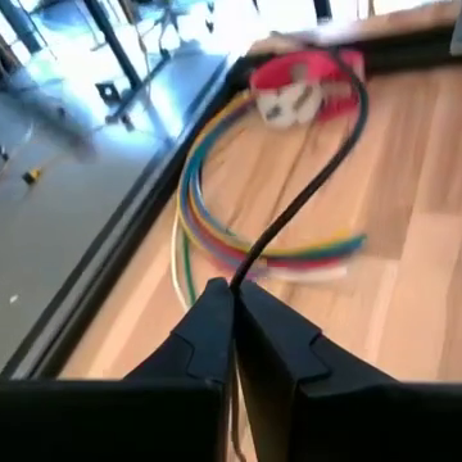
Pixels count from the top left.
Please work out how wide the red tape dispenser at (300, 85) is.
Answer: 10.3 cm
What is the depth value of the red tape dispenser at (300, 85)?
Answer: 47.4 cm
